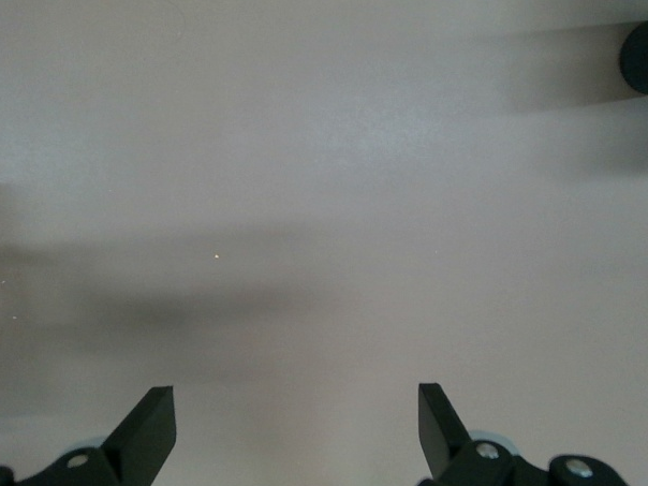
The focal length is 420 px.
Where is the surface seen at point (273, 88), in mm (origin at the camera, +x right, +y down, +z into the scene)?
(-67, -204, 546)

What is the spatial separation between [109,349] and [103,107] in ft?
1.13

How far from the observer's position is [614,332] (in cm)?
60.3

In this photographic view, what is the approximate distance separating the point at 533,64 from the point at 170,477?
80.4 cm

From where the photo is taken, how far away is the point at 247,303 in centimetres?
59.9

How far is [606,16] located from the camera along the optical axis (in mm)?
527

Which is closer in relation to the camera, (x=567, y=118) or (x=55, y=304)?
(x=567, y=118)

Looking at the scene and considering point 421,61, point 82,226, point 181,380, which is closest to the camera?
point 421,61

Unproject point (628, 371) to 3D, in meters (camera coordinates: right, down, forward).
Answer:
(0.454, 0.192, 0.614)

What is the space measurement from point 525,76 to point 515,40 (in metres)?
0.05

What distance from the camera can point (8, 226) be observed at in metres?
0.58

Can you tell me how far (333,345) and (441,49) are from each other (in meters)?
0.43

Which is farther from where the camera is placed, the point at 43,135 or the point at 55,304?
the point at 55,304

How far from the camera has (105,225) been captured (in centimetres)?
58.0

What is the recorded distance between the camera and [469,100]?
0.55 metres

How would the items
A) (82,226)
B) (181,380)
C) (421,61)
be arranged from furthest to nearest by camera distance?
1. (181,380)
2. (82,226)
3. (421,61)

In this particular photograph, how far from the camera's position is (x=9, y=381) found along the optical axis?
623 millimetres

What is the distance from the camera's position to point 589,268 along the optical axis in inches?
23.07

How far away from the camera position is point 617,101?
1.787 ft

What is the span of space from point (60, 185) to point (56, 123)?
82mm

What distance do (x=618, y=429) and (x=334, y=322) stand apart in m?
0.47

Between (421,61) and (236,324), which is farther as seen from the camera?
(236,324)

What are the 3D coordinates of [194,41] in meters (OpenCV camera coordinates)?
(-0.168, -0.263, 0.536)
